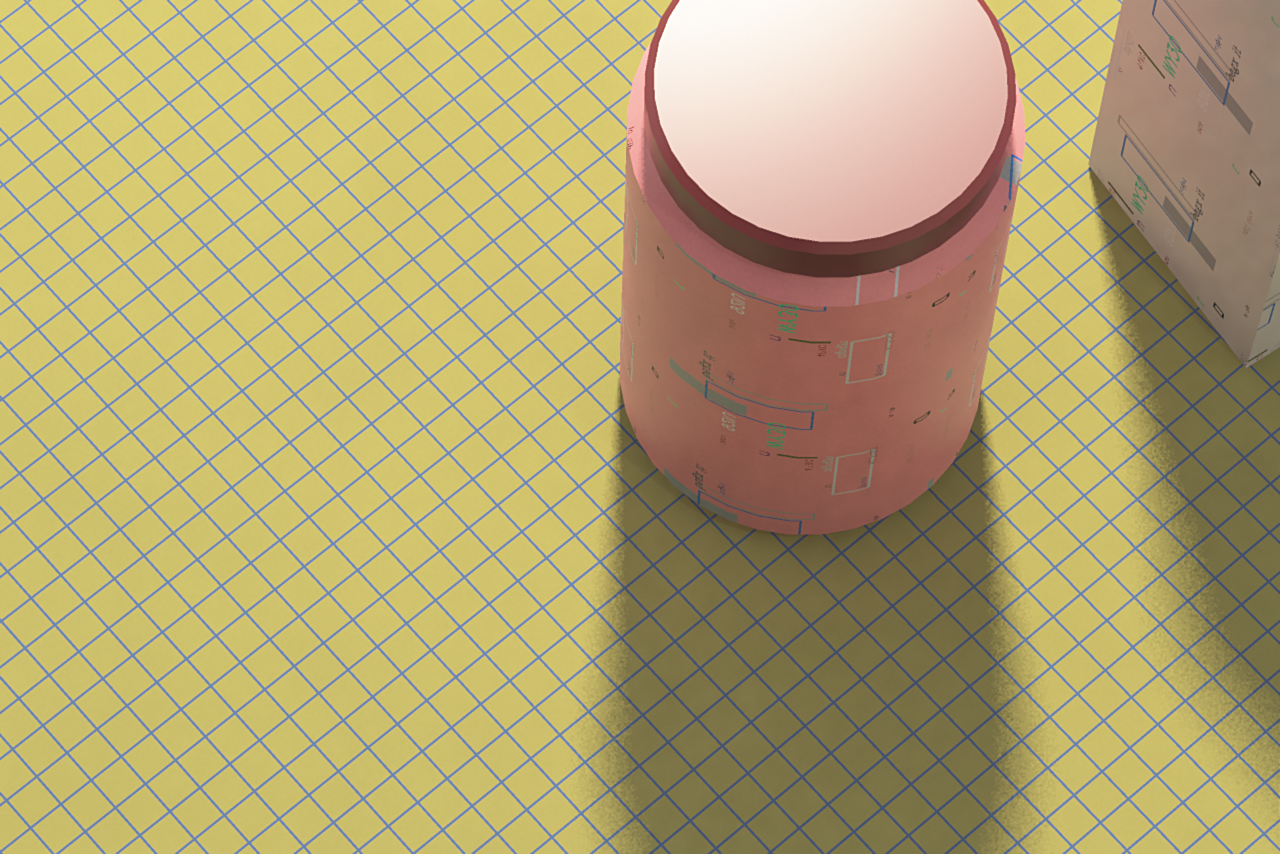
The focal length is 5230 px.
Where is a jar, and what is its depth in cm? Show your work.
Location: (814, 249)
Edges: (623, 259), (1002, 271)
Apparent span = √((1002 − 623)² + (271 − 259)²) = 379 px
Real span ≈ 8.3 cm
Depth = focal length × real span ÷ apparent span = 5230 × 8.3 ÷ 379 = 114.5 cm
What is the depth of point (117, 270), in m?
1.24
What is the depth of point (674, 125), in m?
1.09
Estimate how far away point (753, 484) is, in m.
1.19
